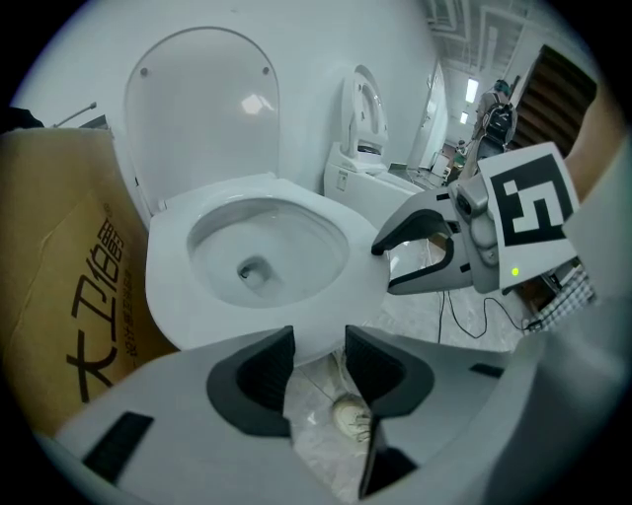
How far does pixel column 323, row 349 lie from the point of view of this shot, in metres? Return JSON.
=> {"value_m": 0.105}
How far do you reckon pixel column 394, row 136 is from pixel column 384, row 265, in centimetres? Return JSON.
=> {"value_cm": 194.9}
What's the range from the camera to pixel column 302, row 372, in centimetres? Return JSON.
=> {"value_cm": 41.7}
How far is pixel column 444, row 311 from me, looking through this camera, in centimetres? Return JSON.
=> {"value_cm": 62.0}
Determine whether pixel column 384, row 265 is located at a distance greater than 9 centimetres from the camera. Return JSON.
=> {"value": true}
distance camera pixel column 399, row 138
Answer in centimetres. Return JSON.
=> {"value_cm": 142.4}
